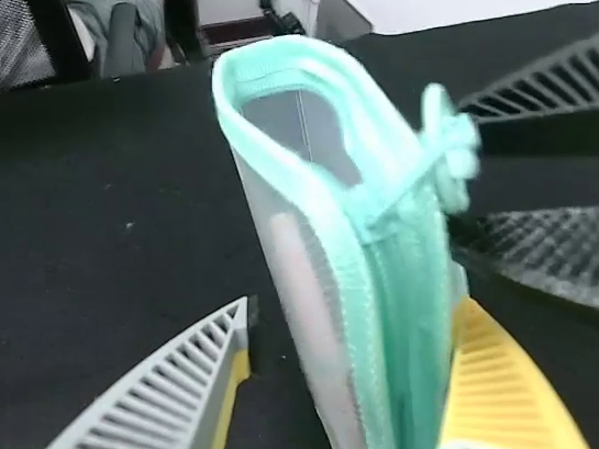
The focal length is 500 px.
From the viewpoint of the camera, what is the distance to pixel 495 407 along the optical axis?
8.3 cm

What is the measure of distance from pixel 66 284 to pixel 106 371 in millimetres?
68

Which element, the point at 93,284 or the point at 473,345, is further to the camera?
the point at 93,284

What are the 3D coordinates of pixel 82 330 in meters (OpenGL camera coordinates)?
(-0.133, -0.066, -0.304)

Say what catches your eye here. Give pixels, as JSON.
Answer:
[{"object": "pouch", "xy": [314, 243]}]

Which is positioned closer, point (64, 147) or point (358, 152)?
point (358, 152)

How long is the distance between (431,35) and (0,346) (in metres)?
0.472

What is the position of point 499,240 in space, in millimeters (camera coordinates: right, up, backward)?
(46, -4, -118)

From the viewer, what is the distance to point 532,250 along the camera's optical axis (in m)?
0.112

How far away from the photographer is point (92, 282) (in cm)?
32.4

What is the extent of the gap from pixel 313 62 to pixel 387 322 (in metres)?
0.069

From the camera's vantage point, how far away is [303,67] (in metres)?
0.131

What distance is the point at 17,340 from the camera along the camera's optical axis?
11.69 inches

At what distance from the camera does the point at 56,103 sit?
1.374ft

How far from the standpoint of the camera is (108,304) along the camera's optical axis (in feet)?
1.037

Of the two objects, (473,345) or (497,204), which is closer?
(473,345)

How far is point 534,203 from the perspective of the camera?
1.298 ft

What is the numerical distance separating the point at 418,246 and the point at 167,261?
25.6cm
